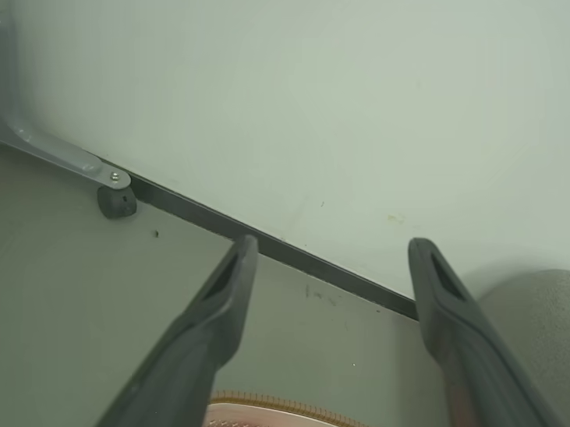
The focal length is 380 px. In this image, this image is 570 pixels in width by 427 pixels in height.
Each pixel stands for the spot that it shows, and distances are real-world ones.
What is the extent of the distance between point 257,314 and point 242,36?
43.0 centimetres

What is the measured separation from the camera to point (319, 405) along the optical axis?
0.584 metres

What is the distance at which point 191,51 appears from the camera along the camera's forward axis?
554mm

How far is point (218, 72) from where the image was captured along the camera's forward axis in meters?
0.565

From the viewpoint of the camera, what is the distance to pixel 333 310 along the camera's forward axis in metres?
0.732

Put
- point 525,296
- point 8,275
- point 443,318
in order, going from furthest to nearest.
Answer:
1. point 525,296
2. point 8,275
3. point 443,318

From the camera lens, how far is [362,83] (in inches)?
21.07

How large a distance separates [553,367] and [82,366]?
0.648 m

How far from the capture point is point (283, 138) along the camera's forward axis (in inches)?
23.86

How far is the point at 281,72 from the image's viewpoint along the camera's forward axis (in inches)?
21.57

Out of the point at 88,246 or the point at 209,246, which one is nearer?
the point at 88,246

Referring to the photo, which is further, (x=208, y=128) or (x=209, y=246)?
(x=209, y=246)

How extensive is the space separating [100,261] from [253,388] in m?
0.303

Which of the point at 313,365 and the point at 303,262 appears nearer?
the point at 313,365

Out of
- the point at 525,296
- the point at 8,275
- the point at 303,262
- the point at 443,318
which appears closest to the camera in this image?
the point at 443,318

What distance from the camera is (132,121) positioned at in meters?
0.635

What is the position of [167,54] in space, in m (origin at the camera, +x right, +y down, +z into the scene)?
(-0.162, -0.223, 0.561)

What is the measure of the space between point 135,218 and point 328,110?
0.381 meters

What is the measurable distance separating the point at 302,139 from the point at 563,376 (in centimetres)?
52.0

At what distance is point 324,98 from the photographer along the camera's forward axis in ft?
1.828

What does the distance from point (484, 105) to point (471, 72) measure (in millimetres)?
54

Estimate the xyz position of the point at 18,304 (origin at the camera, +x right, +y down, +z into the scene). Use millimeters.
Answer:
(-342, 118, 516)

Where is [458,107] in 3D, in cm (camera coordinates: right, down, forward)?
(25.1, -15.4, 52.7)
